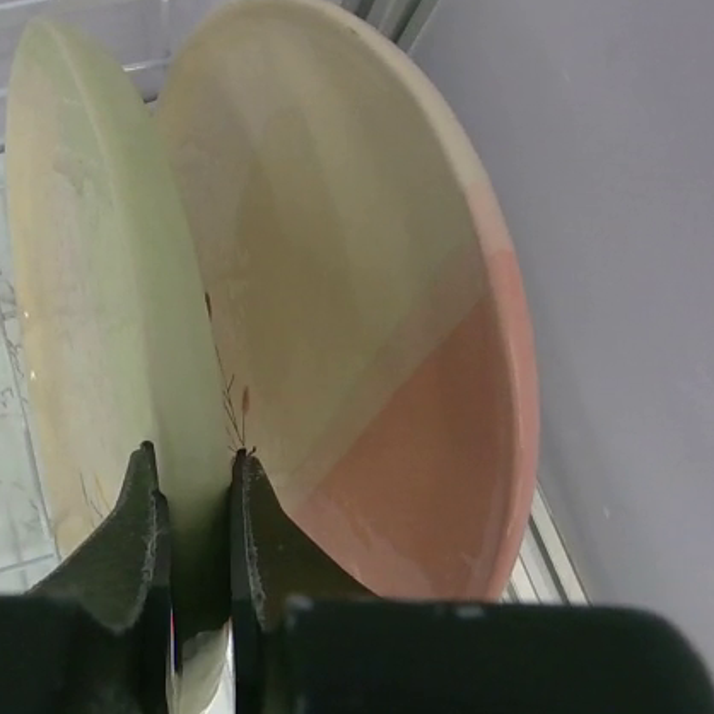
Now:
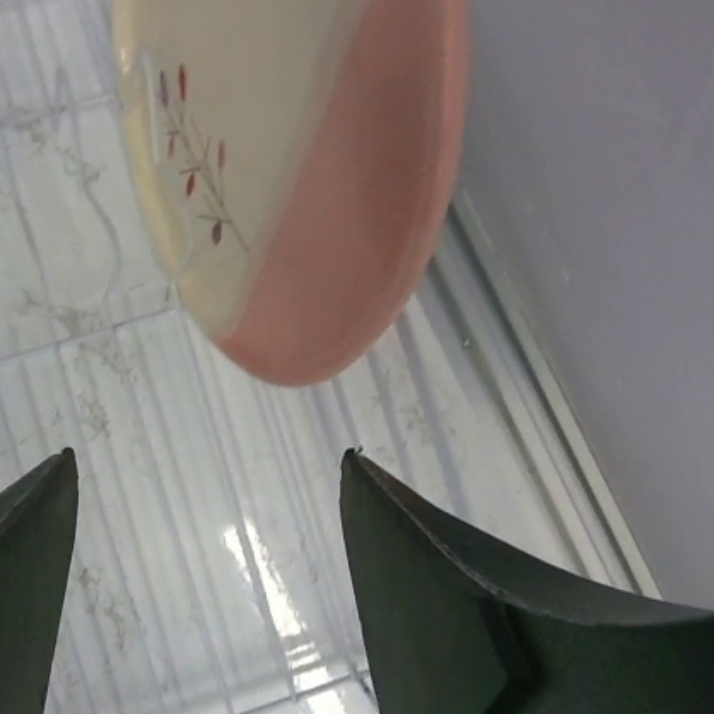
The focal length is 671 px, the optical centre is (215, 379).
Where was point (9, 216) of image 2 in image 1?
[22, 420]
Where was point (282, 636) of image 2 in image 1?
out of view
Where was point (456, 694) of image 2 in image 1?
on the gripper
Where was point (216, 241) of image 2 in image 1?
hidden
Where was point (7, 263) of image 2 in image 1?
[17, 472]
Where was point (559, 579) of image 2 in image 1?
on the gripper
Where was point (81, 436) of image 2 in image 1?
hidden
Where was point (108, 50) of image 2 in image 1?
hidden
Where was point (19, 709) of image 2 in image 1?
on the gripper
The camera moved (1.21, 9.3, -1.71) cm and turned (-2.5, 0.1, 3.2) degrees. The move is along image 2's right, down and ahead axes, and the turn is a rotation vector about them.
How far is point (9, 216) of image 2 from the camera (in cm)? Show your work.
In image 1: (22, 420)
Lens distortion: small
Corrected for the turn = (22, 420) rotated by (2.5, -0.1, -3.2) degrees = (23, 401)
Parallax in y = 401 − 216 = 185 px
Pixels from centre = 401 − 379 = 22 px
Depth = (focal length × move down − pixels from centre × move ahead) ÷ parallax = (671 × 9.3 − 22 × (-1.71)) ÷ 185 = (6240.3 − (-37.62)) ÷ 185 = 6277.92 ÷ 185 = 33.9 cm
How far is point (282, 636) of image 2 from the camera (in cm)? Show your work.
In image 1: out of view, so can't triangulate
Estimated depth ≈ 33.0 cm
